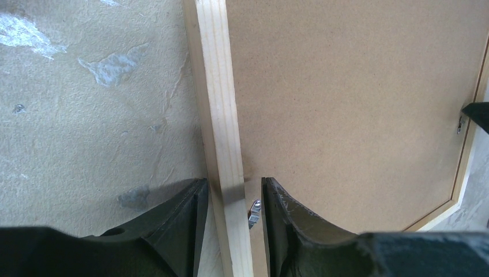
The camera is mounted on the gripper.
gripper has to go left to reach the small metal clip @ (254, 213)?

no

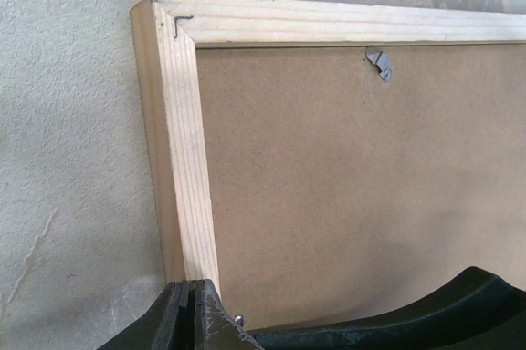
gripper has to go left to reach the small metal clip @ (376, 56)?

no

